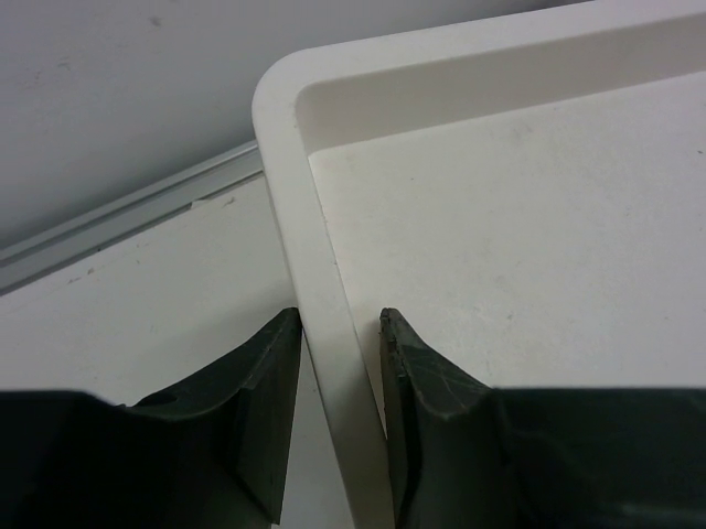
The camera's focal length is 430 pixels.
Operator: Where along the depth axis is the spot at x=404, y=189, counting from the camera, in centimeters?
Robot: ~17.5 cm
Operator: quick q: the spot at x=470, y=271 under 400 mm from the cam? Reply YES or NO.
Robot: YES
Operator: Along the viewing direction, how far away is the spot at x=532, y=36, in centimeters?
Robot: ~16.1 cm
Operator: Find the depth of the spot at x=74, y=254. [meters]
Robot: ~0.400 m
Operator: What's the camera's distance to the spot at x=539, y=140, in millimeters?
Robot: ~185 mm
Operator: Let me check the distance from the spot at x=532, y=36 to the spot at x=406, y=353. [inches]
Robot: ~5.3 in
